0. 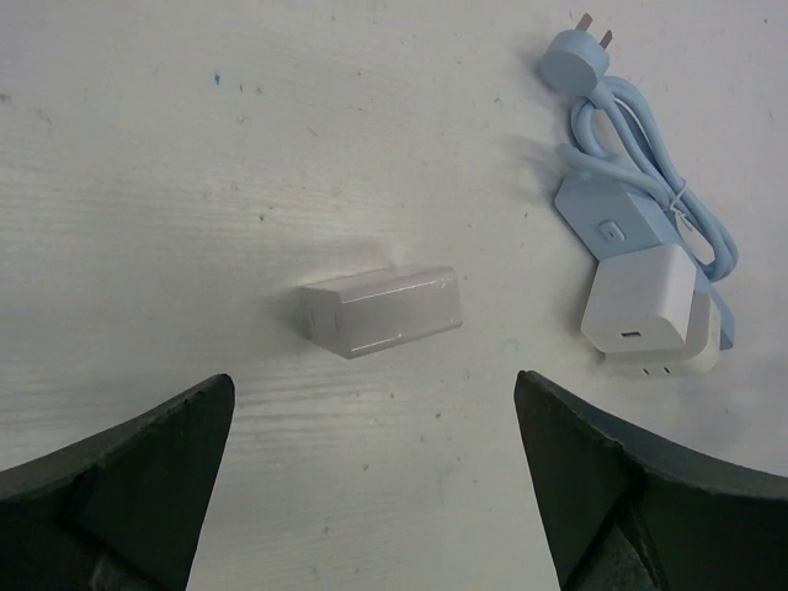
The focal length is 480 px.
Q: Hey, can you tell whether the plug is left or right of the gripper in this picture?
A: right
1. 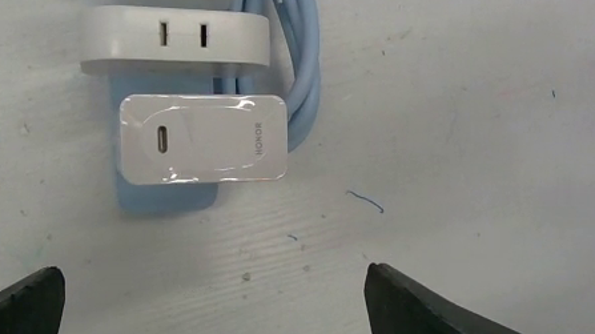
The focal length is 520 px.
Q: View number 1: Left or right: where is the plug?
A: left
